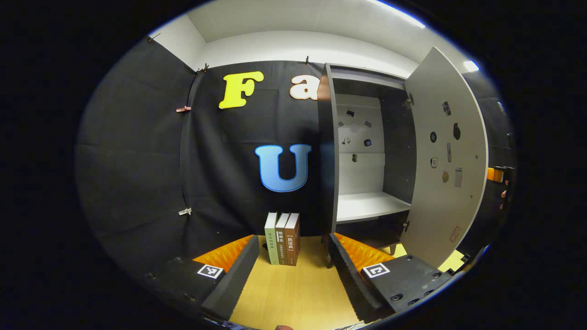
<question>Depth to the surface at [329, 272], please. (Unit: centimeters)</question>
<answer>48.0 centimeters</answer>
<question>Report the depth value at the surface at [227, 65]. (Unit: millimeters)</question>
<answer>746 millimeters</answer>
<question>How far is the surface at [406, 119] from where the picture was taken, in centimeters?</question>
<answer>49.3 centimeters</answer>
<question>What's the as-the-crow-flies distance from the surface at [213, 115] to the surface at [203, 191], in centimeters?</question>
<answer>52.1 centimeters</answer>
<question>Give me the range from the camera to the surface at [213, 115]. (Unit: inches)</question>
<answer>29.6 inches</answer>
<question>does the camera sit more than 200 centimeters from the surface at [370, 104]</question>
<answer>No</answer>
